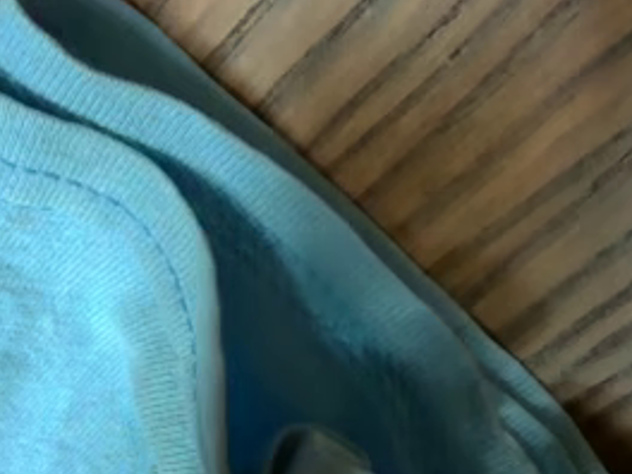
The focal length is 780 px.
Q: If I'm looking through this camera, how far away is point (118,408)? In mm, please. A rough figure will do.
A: 114
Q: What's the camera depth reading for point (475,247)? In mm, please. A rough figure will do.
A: 102
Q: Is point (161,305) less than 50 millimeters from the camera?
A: no
